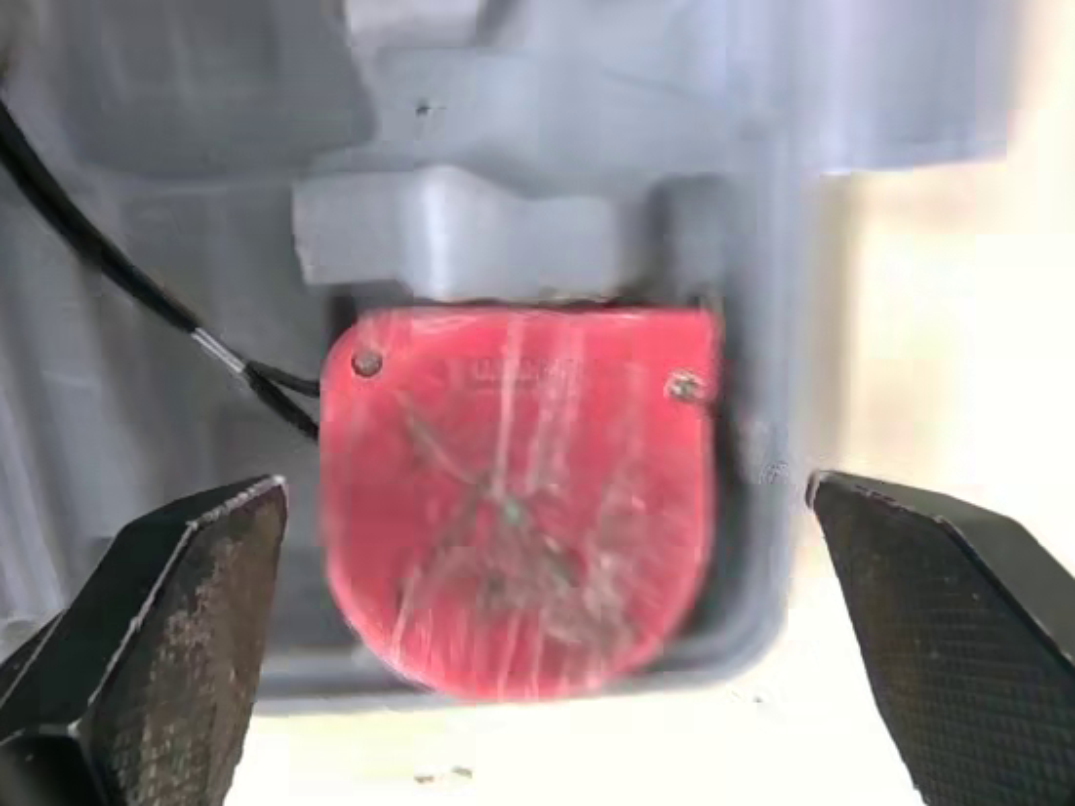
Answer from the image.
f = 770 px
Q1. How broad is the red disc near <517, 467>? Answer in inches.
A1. 2.1 inches.

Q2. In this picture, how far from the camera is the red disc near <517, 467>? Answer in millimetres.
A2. 104 millimetres.

